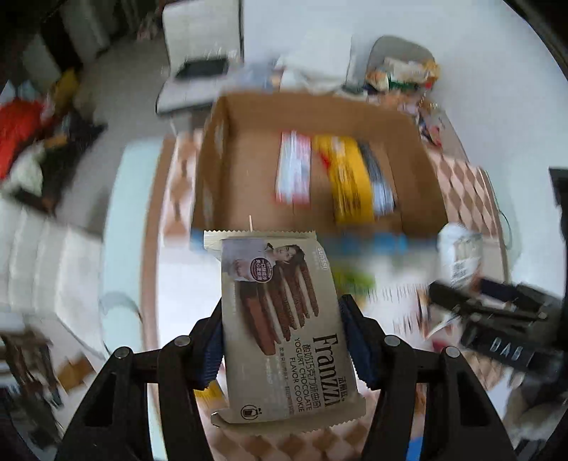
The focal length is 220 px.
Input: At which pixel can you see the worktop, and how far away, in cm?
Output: column 458, row 184, 39.8cm
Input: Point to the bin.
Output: column 254, row 159
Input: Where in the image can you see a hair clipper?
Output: I can't see the hair clipper here.
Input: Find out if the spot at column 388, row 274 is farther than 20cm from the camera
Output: yes
